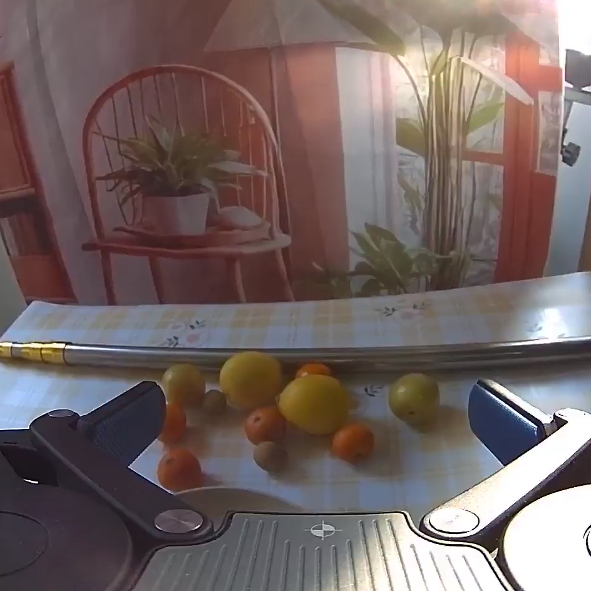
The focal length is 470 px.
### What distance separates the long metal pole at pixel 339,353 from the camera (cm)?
About 47.9 centimetres from the camera.

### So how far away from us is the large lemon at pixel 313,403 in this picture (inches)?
Its depth is about 15.6 inches.

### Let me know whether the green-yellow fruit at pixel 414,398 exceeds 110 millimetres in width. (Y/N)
N

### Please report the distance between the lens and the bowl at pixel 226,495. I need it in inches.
Looks like 13.2 inches.

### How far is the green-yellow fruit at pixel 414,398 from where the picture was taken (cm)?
It's roughly 40.1 centimetres from the lens.

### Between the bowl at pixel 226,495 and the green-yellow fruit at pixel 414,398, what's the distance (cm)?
Looks like 18.2 centimetres.

